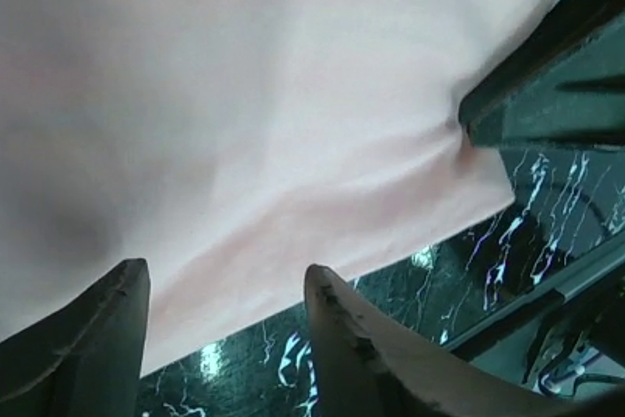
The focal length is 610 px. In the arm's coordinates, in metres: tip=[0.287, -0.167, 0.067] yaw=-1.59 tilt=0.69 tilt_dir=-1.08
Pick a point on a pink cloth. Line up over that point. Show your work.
Pink cloth: at (206, 36)
Where the gripper would land: (132, 190)
Gap right in the image ≈ 0.026 m
Gap up in the image ≈ 0.043 m
Image right, in the arm's axes = (cos(yaw), sin(yaw)) = (cos(-1.59), sin(-1.59)) = (-0.019, -1.000)
Image up, in the arm's axes = (-sin(yaw), cos(yaw)) = (1.000, -0.019)
Move = gap right × image right + gap up × image up = 0.026 × (-0.019, -1.000) + 0.043 × (1.000, -0.019) = (0.043, -0.027) m
Target = tip + move = (0.287, -0.167) + (0.043, -0.027) = (0.330, -0.194) m
Length of the move = √(0.043² + (-0.027)²) = 0.051 m
Lined up before moving (within 0.02 m)? 0.051 ≥ 0.02, so no
